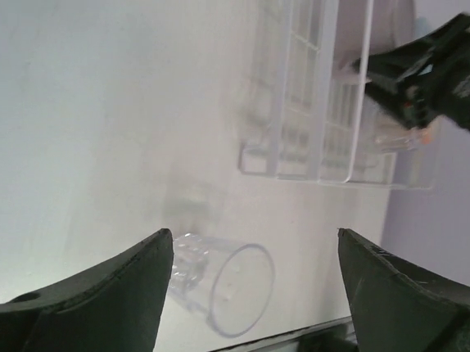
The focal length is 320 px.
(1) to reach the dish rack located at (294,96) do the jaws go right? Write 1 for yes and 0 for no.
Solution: 1
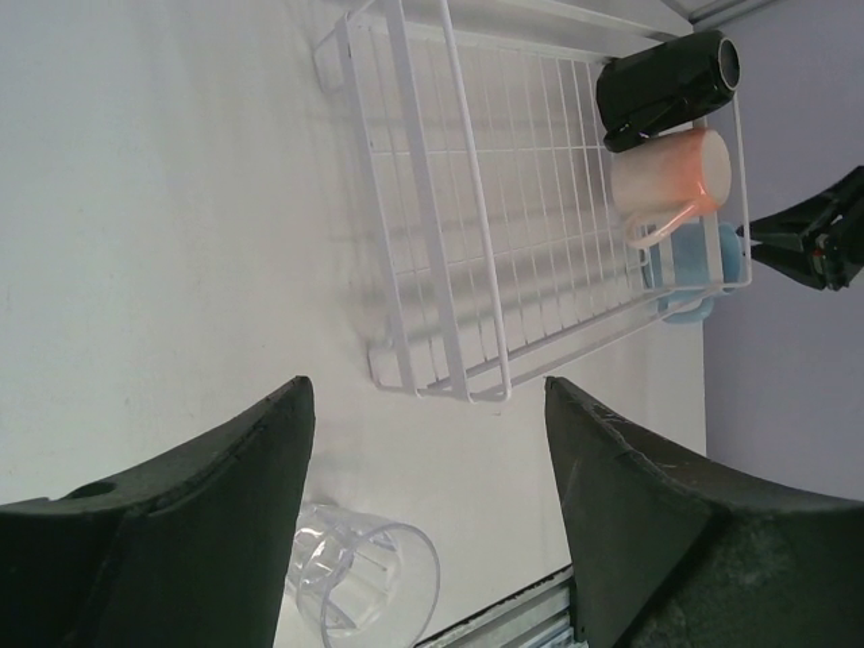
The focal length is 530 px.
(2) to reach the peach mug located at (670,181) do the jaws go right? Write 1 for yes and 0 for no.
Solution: 1
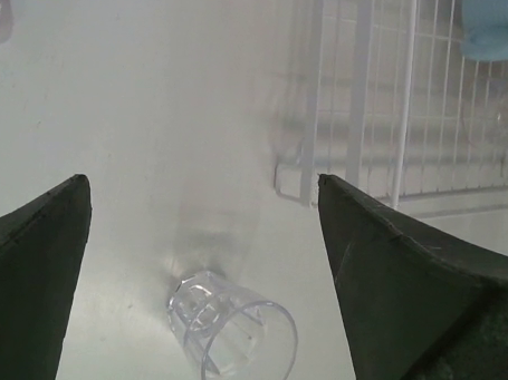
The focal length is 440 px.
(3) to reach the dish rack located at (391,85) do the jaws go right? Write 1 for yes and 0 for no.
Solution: 1
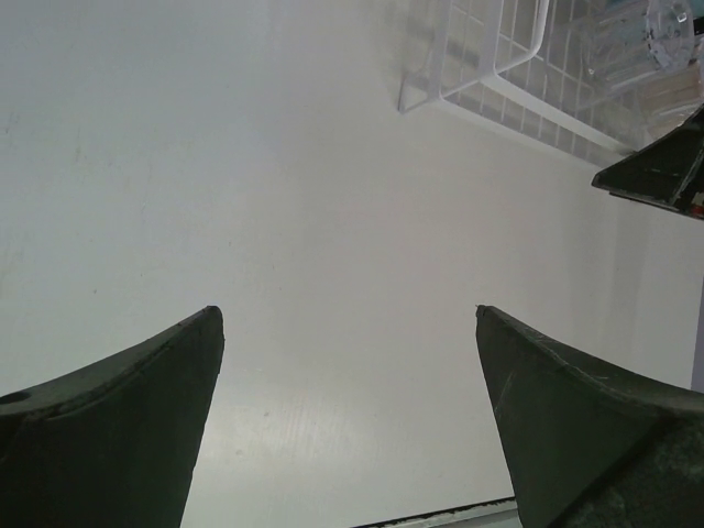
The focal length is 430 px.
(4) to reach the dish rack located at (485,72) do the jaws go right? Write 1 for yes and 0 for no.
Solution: 1
